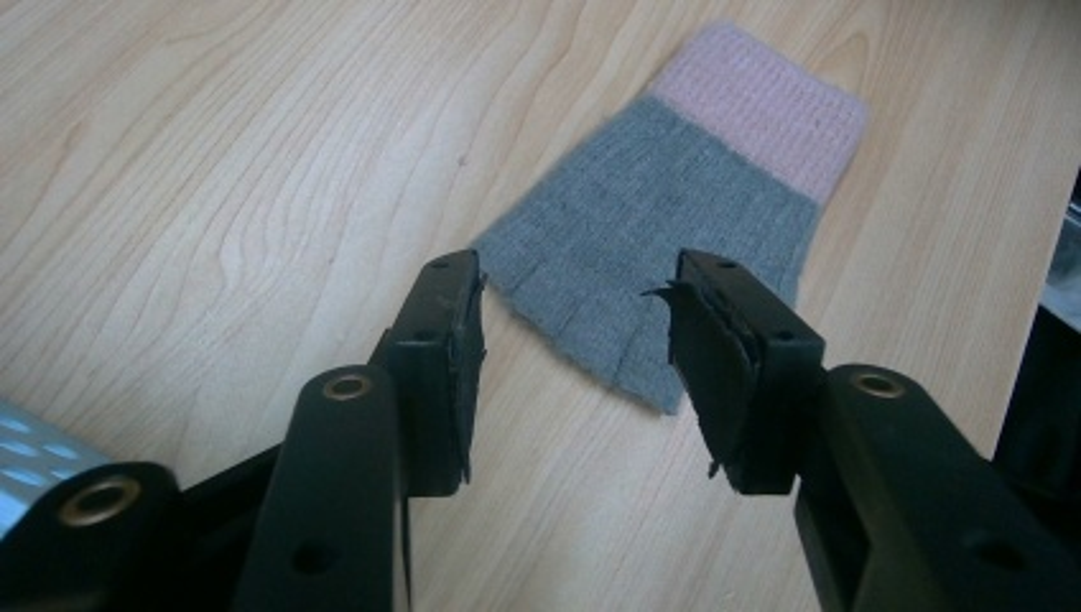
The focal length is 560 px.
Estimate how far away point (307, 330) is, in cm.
19.0
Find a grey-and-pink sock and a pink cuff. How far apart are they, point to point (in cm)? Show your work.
Grey-and-pink sock: at (707, 172), depth ~ 22.6 cm
Pink cuff: at (786, 121), depth ~ 23.4 cm
Difference across the image ~ 4.4 cm
Depth difference = 23.4 - 22.6 = 0.8 cm
Straight-line distance = sqrt(difference across the image**2 + depth difference**2) = sqrt(4.4**2 + 0.8**2) = 4.5 cm
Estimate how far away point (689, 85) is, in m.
0.234
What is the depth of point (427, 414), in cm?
8.1
